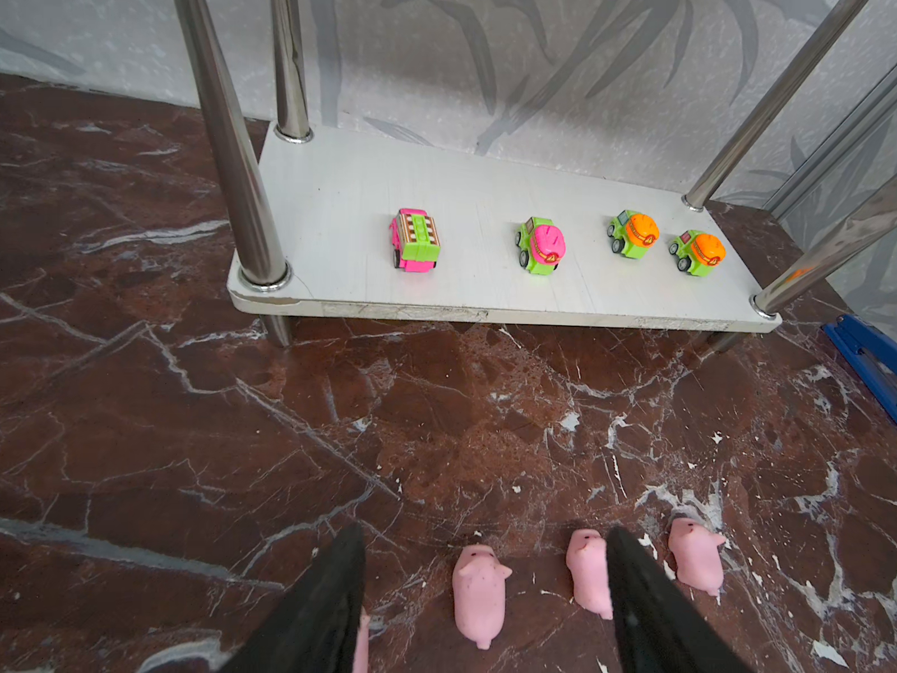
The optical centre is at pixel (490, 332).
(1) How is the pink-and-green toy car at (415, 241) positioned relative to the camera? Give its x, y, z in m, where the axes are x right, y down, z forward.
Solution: (-0.050, -0.059, 0.255)
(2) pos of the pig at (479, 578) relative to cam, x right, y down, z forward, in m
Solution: (-0.007, 0.133, 0.221)
